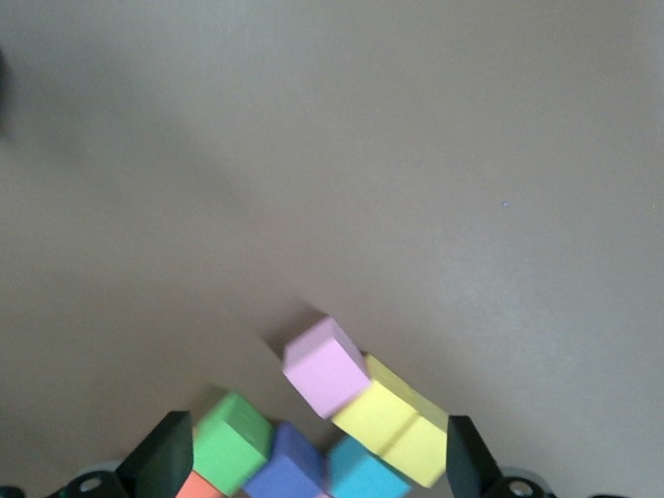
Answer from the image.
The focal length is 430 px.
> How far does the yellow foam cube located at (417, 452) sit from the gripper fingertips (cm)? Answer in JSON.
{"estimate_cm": 29.6}
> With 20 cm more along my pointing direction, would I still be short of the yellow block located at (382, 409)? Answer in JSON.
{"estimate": true}
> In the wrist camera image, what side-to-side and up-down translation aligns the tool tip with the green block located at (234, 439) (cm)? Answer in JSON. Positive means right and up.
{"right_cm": -10.0, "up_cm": -12.0}
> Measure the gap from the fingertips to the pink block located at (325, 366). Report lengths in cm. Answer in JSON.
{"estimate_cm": 24.0}
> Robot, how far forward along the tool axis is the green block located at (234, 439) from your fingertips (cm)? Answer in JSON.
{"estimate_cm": 24.4}
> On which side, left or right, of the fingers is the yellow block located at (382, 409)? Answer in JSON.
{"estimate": "right"}
